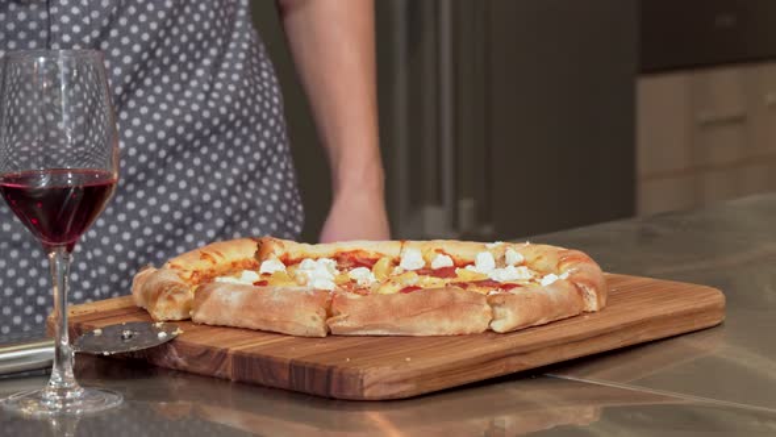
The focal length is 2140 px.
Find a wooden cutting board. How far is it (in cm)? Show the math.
Pixel: (417, 354)
Endpoints: (75, 333), (722, 317)
Size in the image = √((722 − 75)² + (333 − 317)²) = 647 px
Physical size ≈ 40.4 cm
Depth = focal length × physical size / size in the image = 2140 × 40.4 / 647 = 133.6 cm
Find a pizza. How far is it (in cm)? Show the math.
Pixel: (372, 284)
Endpoints: (132, 288), (605, 284)
Size in the image = √((605 − 132)² + (288 − 284)²) = 473 px
Physical size ≈ 31.6 cm
Depth = focal length × physical size / size in the image = 2140 × 31.6 / 473 = 143.0 cm
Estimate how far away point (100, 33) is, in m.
1.833
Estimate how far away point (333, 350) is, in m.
1.329
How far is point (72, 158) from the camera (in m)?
1.266
